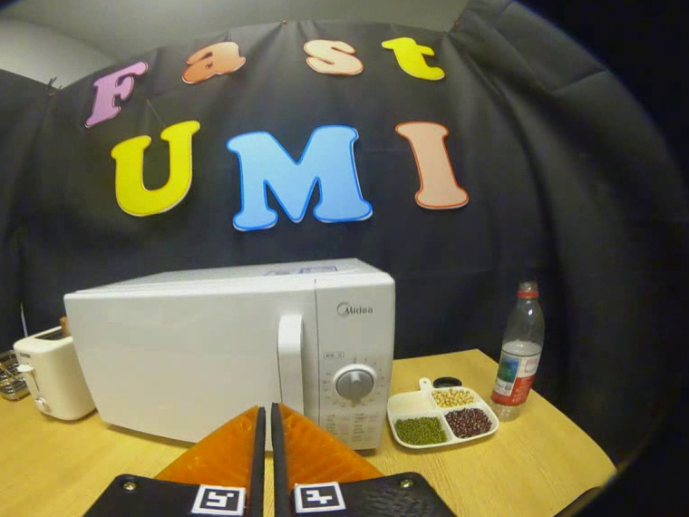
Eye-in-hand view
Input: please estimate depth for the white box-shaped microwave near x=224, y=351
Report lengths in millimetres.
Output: Maybe 254 millimetres.
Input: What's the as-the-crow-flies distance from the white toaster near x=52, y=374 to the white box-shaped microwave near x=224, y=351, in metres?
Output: It comes to 0.322 metres.
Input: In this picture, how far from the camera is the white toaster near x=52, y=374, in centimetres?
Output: 24.4 centimetres from the camera.
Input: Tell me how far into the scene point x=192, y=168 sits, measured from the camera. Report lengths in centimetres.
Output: The camera is 69.0 centimetres from point x=192, y=168.
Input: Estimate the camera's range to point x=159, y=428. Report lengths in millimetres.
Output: Maybe 262 millimetres.
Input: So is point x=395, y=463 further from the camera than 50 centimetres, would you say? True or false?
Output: False
